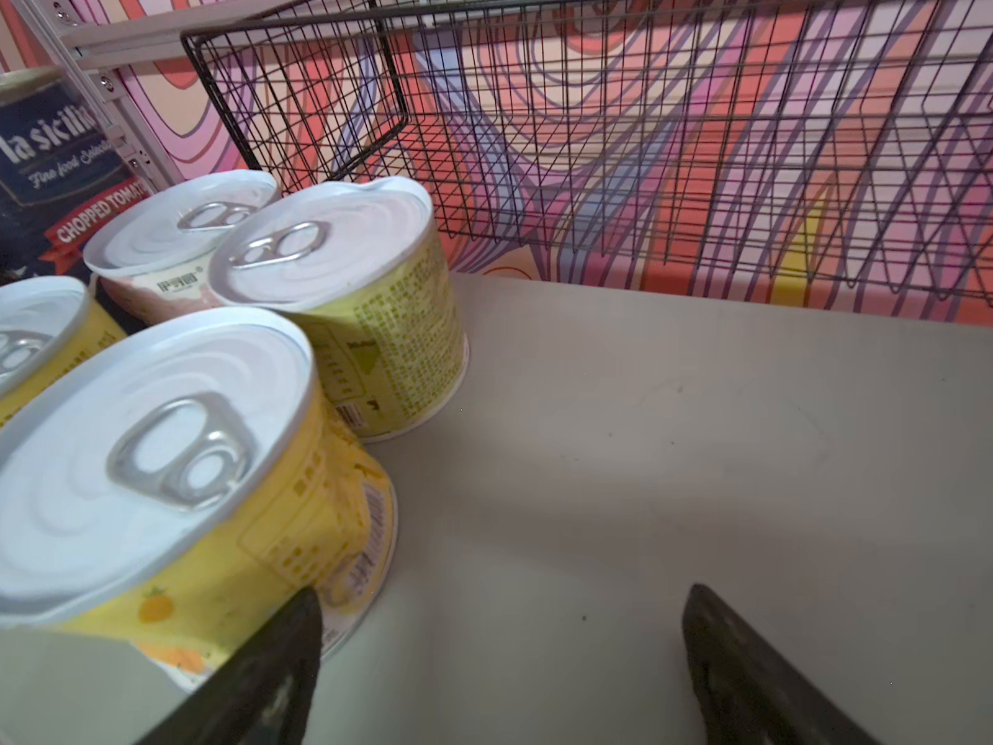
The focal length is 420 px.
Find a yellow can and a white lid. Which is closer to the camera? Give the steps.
Yellow can: pixel (206, 498), depth: about 7.5 cm
White lid: pixel (339, 234), depth: about 13.8 cm
Depths: 7.5 < 13.8
Answer: yellow can
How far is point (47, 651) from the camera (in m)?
0.126
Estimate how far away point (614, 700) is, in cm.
9.5
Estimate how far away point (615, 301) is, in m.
0.186
